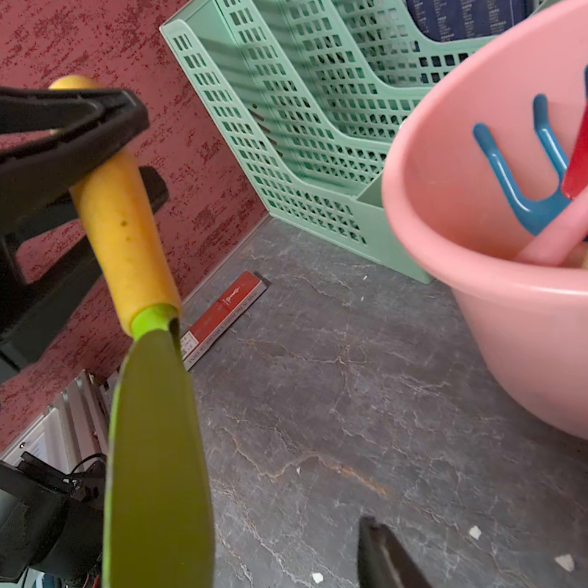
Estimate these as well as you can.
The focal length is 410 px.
The displacement from the fingertips to the blue fork-rake at [513, 185] in the end-effector frame is 16.3 cm to the right, 3.8 cm up and 22.1 cm forward.
